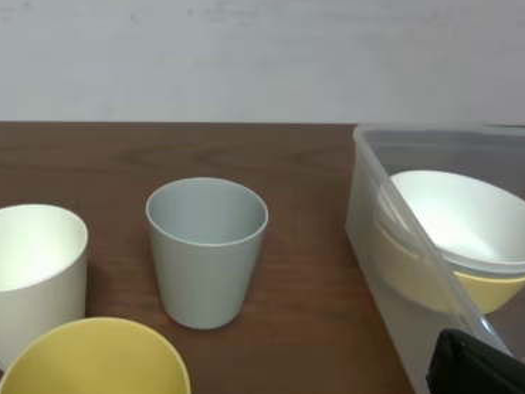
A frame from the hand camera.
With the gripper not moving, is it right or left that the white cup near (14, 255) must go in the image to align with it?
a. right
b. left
a. right
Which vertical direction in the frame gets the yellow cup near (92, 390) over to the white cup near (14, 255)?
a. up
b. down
a. up
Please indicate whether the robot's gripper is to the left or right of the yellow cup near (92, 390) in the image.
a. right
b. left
a. right
